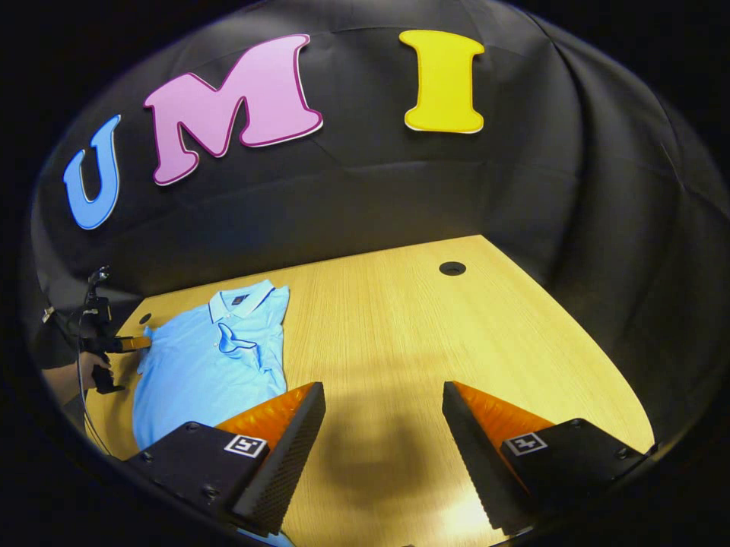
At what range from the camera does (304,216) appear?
0.483 meters

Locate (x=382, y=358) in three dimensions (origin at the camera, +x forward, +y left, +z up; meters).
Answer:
(0.299, -0.022, -0.125)

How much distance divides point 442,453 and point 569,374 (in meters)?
0.185

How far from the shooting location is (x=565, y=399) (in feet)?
0.543

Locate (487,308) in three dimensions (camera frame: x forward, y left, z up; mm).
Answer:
(333, -186, -59)

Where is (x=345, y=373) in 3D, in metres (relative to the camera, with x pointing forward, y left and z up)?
(0.289, 0.027, -0.145)

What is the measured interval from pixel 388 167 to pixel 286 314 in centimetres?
36.6

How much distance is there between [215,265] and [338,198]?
1.230 ft

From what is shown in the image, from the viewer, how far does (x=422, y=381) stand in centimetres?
25.4

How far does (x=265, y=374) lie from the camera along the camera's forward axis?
30.1 cm

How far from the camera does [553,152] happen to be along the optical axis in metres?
0.371

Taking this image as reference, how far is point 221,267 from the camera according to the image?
1.831 feet

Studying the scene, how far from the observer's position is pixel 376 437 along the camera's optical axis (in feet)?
0.655

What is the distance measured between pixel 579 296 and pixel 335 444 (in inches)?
24.23

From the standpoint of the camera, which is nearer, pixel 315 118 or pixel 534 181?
pixel 315 118

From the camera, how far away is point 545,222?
0.465m

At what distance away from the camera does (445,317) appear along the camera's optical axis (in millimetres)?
338

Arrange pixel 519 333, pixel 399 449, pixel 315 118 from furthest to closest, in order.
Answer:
pixel 315 118 > pixel 519 333 > pixel 399 449

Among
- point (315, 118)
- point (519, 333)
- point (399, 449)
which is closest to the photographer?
point (399, 449)

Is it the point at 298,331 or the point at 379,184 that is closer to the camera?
the point at 298,331

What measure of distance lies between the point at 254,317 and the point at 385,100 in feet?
1.713

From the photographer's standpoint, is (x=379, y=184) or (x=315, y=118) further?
(x=379, y=184)

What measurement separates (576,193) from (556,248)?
18.3cm
